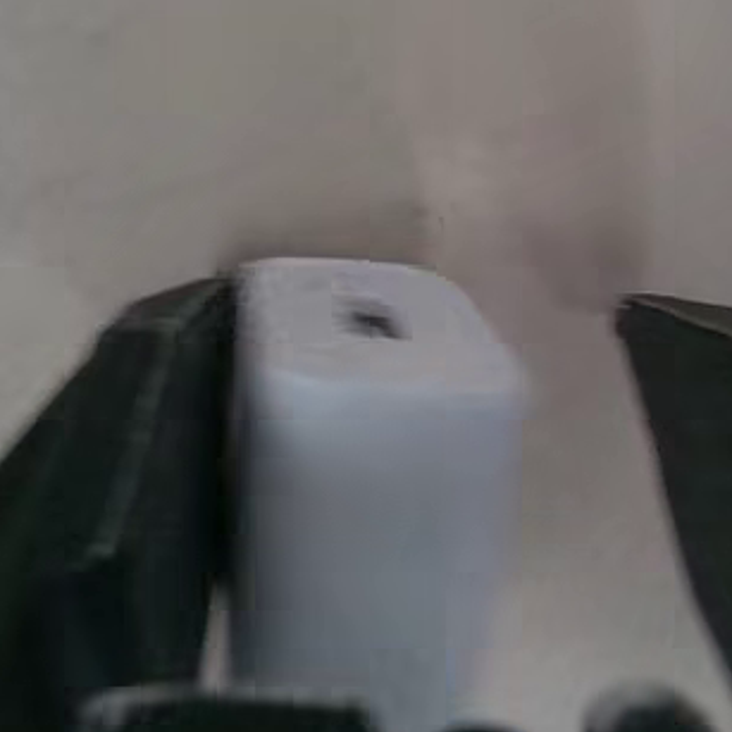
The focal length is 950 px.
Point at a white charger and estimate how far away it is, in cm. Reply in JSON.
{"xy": [382, 396], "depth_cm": 8.1}
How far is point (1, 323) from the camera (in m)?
0.105
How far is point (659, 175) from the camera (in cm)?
10.9
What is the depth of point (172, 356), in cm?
7.7
